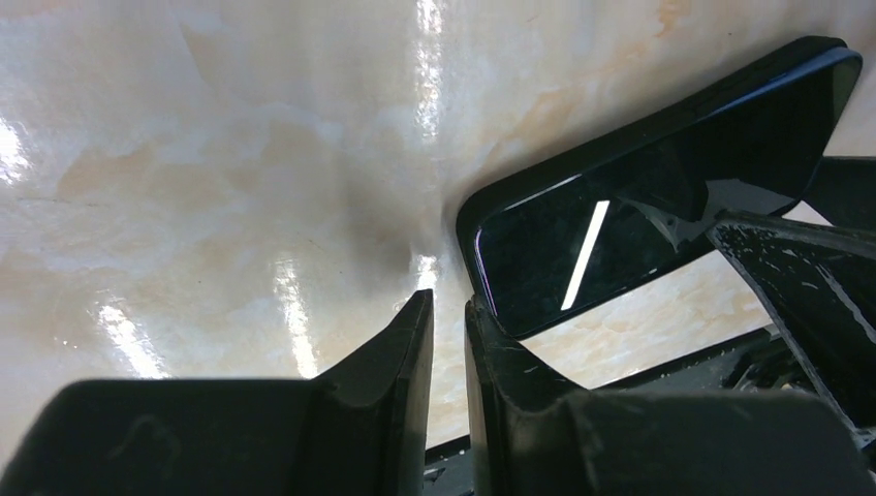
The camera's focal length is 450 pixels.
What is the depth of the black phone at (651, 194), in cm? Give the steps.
Actual span ≈ 15.4 cm
Endpoints: (471, 279), (845, 103)
Span in the image = √((845 - 471)² + (279 - 103)²) = 413 px
Distance = focal length · actual span / span in the image = 450 · 15.4 / 413 = 16.8 cm
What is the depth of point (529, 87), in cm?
12.7
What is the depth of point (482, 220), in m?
0.14
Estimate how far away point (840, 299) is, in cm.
14.0
